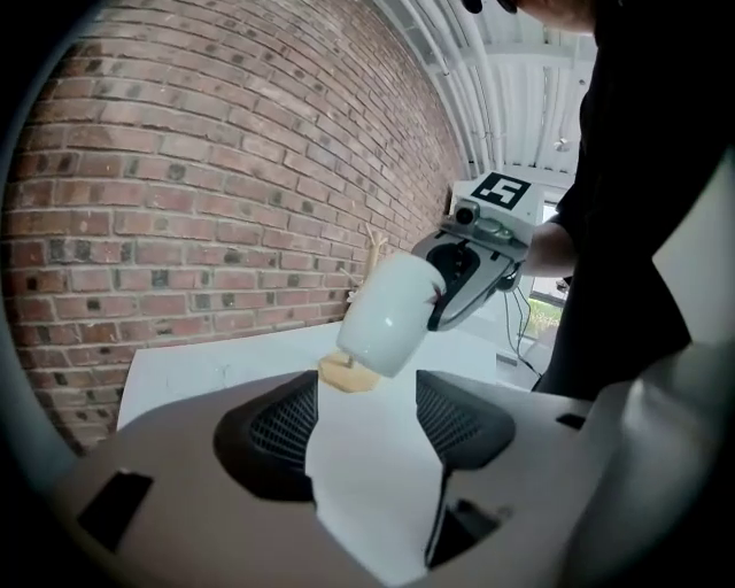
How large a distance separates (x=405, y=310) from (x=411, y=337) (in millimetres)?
20

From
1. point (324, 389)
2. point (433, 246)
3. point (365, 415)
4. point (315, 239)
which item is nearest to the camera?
point (433, 246)

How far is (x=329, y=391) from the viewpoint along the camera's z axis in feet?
1.073

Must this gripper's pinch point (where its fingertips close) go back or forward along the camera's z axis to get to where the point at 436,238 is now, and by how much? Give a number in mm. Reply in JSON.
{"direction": "forward", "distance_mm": 72}

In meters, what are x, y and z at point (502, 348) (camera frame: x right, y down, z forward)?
(1.163, 0.505, 1.258)

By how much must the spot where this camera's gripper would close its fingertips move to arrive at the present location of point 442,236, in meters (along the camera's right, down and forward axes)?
(0.073, -0.114, 0.068)

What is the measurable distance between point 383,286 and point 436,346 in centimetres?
64.6

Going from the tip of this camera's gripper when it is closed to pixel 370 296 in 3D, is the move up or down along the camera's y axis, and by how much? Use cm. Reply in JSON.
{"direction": "up", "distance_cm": 4.9}

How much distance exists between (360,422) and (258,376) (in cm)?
23.3

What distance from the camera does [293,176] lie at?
431 millimetres

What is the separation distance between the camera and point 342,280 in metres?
0.713

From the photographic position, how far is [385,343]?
0.112m

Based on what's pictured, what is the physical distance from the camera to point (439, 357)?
561 millimetres

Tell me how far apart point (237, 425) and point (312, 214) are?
1.908 feet

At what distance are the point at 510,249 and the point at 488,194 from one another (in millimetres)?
62

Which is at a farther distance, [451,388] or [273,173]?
[273,173]

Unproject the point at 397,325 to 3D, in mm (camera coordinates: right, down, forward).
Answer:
(19, 23, 110)

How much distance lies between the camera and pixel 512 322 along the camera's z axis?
1250 millimetres

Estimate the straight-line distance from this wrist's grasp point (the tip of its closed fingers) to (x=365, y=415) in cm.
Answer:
25.0

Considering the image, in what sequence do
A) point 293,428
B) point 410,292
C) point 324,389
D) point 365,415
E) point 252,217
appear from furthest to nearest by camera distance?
1. point 252,217
2. point 324,389
3. point 365,415
4. point 410,292
5. point 293,428

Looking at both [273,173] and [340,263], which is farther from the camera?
[340,263]

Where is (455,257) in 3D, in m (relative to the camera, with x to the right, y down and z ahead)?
(0.091, -0.035, 0.171)

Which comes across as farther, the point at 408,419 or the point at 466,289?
the point at 408,419

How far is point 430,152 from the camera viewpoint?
3.389ft

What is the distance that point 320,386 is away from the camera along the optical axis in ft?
1.102

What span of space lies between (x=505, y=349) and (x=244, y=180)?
1.929 metres

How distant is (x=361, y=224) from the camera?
707 mm
